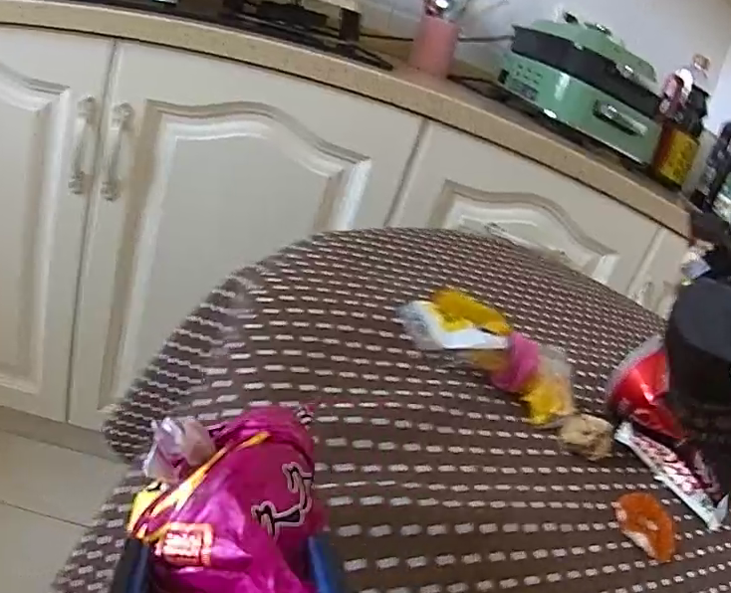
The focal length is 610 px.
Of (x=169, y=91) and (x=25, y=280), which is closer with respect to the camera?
(x=169, y=91)

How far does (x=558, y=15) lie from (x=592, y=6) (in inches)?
3.71

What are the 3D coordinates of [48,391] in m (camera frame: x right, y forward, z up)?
(-0.545, 0.950, -0.155)

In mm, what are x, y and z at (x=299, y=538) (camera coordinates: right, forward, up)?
(-12, 112, -47)

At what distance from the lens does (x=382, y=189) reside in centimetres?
83.4

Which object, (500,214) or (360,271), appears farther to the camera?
(500,214)

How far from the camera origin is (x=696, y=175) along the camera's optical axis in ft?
3.807

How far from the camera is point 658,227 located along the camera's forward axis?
2.902 feet

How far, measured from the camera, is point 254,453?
12.2cm

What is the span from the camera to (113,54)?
70.8 cm

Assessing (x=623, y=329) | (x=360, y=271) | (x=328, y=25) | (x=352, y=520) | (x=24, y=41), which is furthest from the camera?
(x=328, y=25)

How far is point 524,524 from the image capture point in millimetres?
232

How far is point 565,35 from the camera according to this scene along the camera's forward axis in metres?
0.945

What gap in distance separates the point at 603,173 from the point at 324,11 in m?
0.549

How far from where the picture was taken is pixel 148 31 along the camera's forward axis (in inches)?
27.40

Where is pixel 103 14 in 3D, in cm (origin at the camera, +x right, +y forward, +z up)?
(-30.8, 67.6, 37.6)

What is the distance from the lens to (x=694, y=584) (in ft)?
0.790

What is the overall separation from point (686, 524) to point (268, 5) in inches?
38.67

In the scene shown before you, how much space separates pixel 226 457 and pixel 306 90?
708mm

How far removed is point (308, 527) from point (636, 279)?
3.063 ft

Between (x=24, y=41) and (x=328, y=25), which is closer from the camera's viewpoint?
(x=24, y=41)

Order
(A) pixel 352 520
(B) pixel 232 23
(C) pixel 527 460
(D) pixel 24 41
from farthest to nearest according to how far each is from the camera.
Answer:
1. (B) pixel 232 23
2. (D) pixel 24 41
3. (C) pixel 527 460
4. (A) pixel 352 520

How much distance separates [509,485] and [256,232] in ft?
2.157
